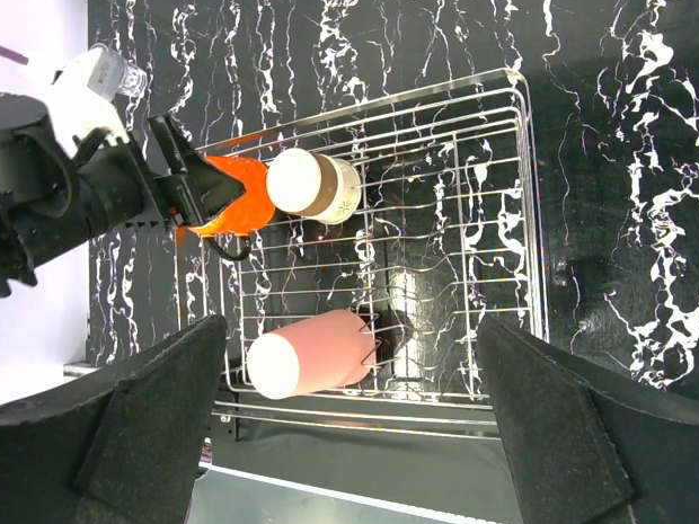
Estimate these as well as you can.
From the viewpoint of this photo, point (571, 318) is forty-three centimetres away.
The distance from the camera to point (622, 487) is seven centimetres.
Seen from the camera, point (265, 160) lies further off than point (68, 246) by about twenty-six centimetres.
